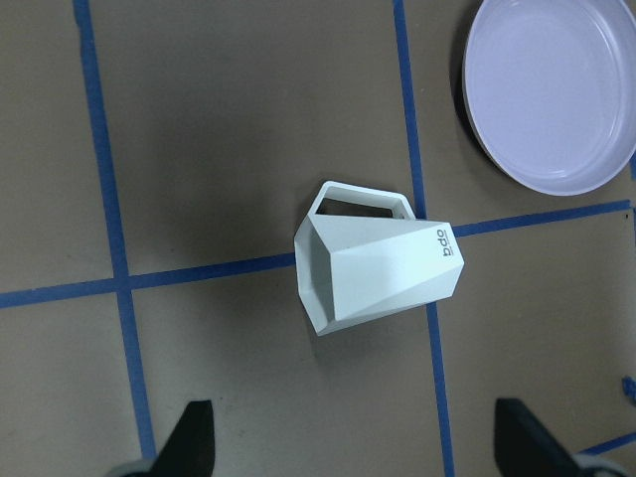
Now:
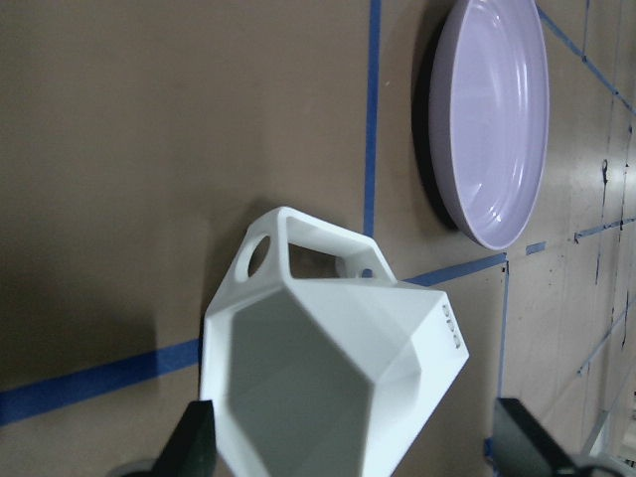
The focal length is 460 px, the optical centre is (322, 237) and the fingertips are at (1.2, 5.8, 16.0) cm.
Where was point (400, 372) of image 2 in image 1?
[361, 254]
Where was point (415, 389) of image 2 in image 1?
[379, 267]
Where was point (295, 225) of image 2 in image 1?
[340, 190]
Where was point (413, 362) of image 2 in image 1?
[379, 251]
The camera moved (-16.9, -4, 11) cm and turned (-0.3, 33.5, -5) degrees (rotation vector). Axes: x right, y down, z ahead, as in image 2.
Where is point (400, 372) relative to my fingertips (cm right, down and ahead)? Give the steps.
In image 1: (361, 254)
Lens distortion: small
With the camera's turn undone = (361, 254) rotated by (0.3, -33.5, 5) degrees = (69, 244)
Disparity in x = 69 - 400 = -331 px
Pixels from centre = 69 - 322 = -253 px
Depth = (focal length · move right - pixels from centre · move ahead) / disparity = (460 · (-16.9) - (-253) · 11) / (-331) = (-7774 - (-2783)) / (-331) = -4991 / (-331) = 15.1 cm
Right of the camera = (x - centre x) · depth / focal length = (400 - 322) · 15.1 / 460 = 2.6 cm
Down from the camera = (y - centre y) · depth / focal length = (372 - 237) · 15.1 / 460 = 4.4 cm
Offset = (right, down, depth) - fingertips = (2.6, 4.4, 15.1) - (1.2, 5.8, 16.0) = (1.4, -1.4, -0.9) cm
Between the fingers? maybe
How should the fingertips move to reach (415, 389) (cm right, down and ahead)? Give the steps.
In image 1: (379, 267)
Lens distortion: small
With the camera's turn undone = (379, 267) rotated by (0.3, -33.5, 5) degrees = (90, 260)
Disparity in x = 90 - 415 = -325 px
Pixels from centre = 90 - 322 = -232 px
Depth = (focal length · move right - pixels from centre · move ahead) / disparity = (460 · (-16.9) - (-232) · 11) / (-325) = (-7774 - (-2552)) / (-325) = -5222 / (-325) = 16.1 cm
Right of the camera = (x - centre x) · depth / focal length = (415 - 322) · 16.1 / 460 = 3.3 cm
Down from the camera = (y - centre y) · depth / focal length = (389 - 237) · 16.1 / 460 = 5.3 cm
Offset = (right, down, depth) - fingertips = (3.3, 5.3, 16.1) - (1.2, 5.8, 16.0) = (2.1, -0.5, 0.1) cm
Between the fingers? maybe
